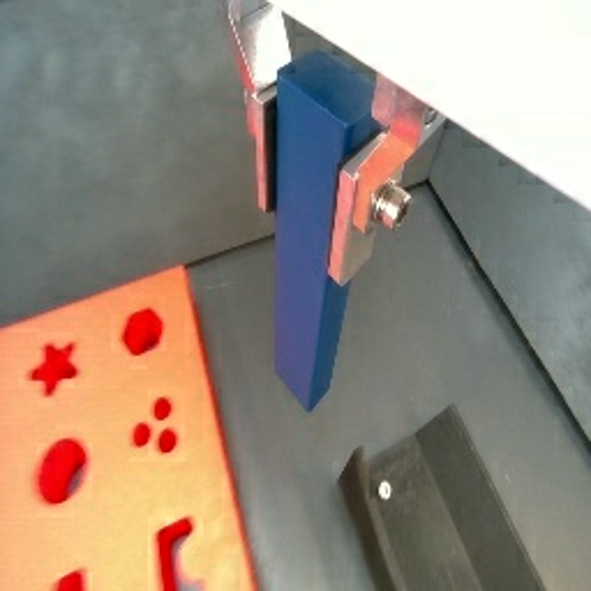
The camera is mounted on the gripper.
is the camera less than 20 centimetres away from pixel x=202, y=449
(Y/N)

N

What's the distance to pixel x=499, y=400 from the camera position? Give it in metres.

0.348 metres

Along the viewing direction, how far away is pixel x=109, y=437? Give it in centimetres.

27.1 centimetres

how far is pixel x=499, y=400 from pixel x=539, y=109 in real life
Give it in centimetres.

34.5 centimetres

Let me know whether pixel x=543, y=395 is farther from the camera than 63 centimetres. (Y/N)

N

